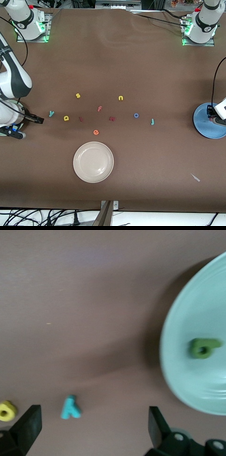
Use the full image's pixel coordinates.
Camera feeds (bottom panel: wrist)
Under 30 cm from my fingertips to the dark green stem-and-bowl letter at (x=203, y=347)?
yes
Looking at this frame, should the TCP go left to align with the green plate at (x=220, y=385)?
no
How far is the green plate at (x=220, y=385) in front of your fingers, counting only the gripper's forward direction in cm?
6.9
